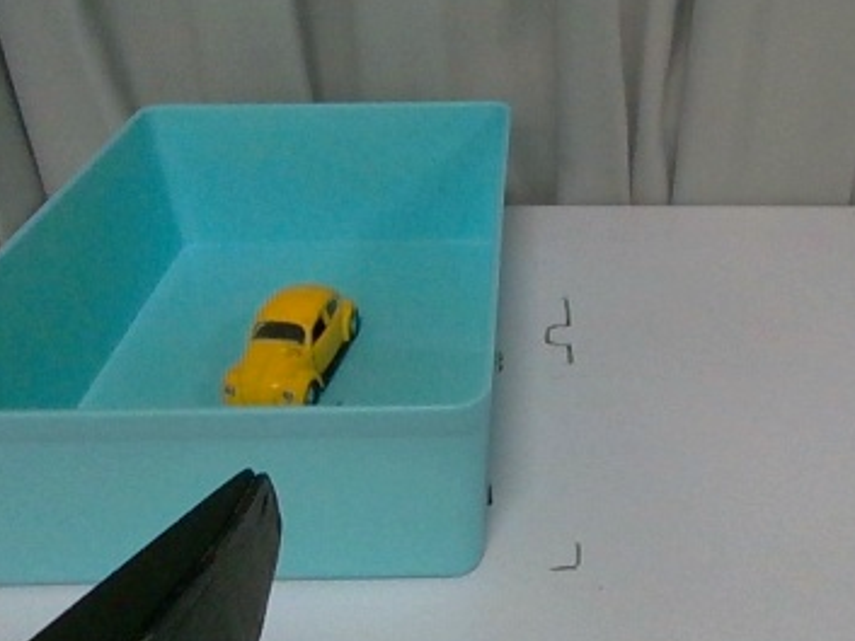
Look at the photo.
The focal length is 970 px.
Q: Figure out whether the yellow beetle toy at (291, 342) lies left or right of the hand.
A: left
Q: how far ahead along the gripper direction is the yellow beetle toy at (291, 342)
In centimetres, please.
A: 31.8 centimetres
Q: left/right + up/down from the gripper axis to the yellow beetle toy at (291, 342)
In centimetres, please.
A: 14.3 centimetres to the left, then 19.7 centimetres down
